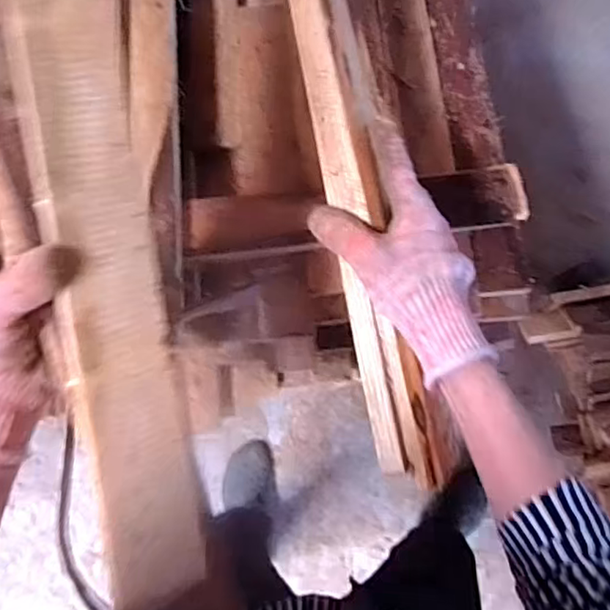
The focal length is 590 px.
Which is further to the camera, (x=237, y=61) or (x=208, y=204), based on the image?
(x=237, y=61)

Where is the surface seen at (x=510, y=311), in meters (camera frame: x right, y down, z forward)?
(0.204, 0.003, 0.576)

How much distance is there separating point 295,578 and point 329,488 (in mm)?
171

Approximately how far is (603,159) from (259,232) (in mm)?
1176

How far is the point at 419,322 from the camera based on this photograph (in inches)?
15.23

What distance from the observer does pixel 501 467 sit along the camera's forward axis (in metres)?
0.389

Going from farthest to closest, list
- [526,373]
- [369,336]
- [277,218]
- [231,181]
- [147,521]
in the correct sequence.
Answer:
[526,373], [231,181], [277,218], [369,336], [147,521]

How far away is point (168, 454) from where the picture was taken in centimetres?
39.2

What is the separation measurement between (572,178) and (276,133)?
1038 mm

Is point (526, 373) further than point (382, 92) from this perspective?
Yes

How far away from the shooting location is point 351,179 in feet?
1.387

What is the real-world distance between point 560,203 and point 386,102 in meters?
0.920

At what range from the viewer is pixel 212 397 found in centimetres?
66.4

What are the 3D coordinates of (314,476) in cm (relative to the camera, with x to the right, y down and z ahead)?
(2.8, 33.5, 131.9)

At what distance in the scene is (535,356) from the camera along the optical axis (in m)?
1.287

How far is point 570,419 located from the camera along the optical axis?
1.079 m

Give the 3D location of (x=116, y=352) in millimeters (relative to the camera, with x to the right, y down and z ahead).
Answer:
(-107, 22, 364)

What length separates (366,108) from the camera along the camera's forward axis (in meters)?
0.430

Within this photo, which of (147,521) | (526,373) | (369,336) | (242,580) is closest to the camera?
(147,521)

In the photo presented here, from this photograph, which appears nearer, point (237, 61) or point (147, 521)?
point (147, 521)

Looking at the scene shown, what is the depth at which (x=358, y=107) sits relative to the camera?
42.7 cm

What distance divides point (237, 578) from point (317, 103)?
690mm

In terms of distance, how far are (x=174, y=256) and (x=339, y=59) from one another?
0.220 meters
